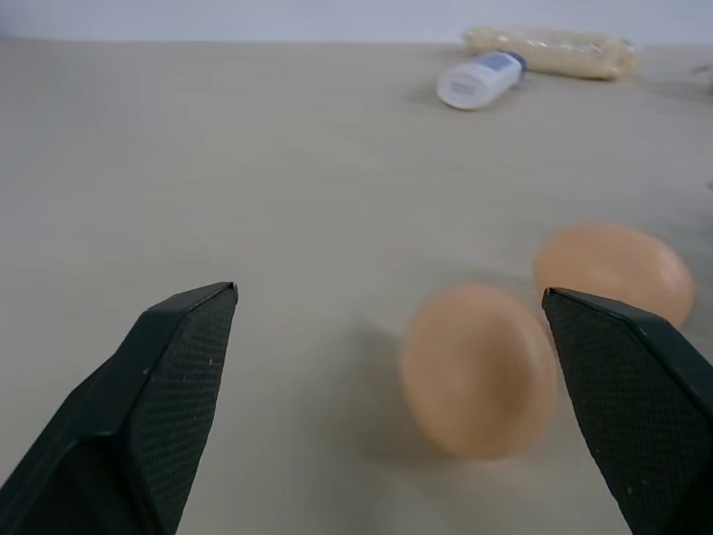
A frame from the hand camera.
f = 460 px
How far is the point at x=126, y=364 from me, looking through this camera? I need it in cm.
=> 6.4 centimeters
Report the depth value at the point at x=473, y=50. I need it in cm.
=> 55.9 centimeters
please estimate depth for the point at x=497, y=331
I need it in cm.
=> 11.9 centimeters
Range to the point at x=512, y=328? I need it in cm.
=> 11.9 centimeters
